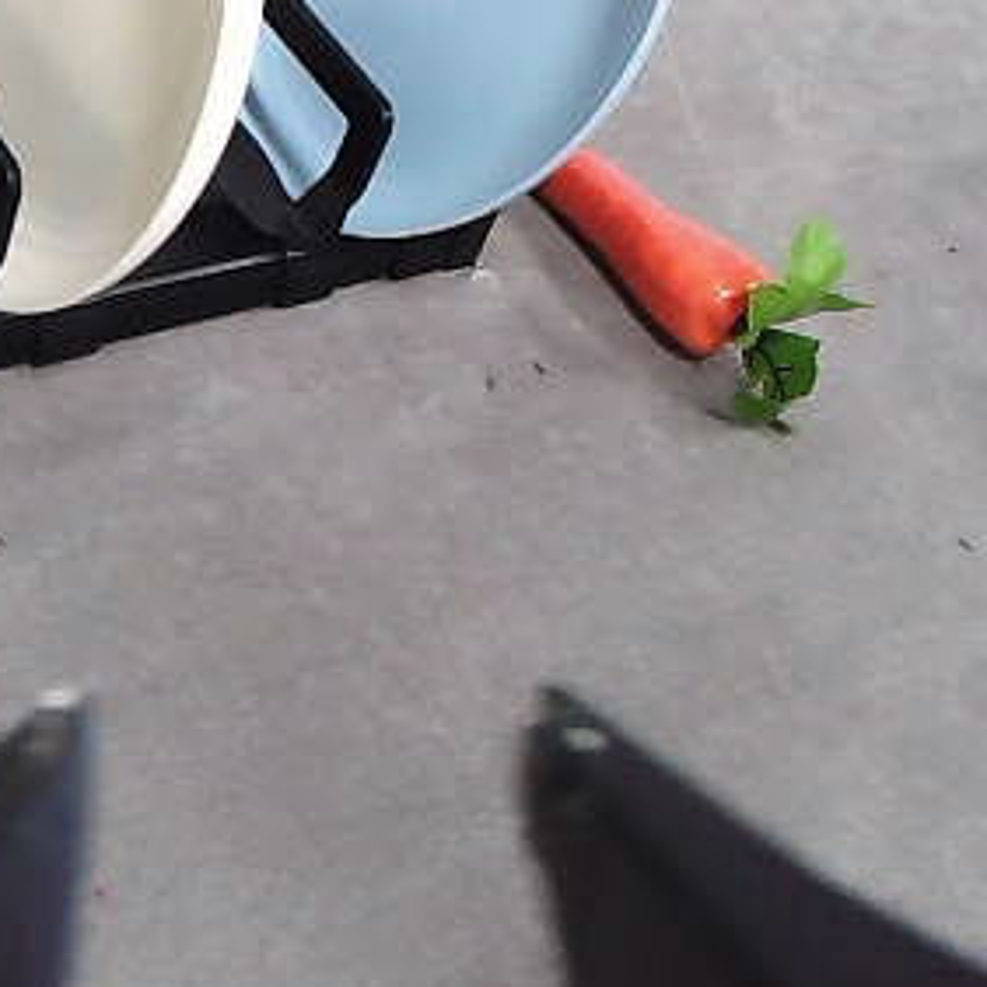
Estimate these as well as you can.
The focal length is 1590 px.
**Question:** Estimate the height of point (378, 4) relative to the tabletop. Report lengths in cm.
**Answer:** 6.8

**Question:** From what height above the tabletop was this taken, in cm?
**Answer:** 36.5

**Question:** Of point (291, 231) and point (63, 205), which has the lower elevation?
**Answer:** point (291, 231)

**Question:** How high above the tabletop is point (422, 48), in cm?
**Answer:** 6.8

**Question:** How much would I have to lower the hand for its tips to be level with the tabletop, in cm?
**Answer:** 25.5

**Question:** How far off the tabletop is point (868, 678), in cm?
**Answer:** 0.0

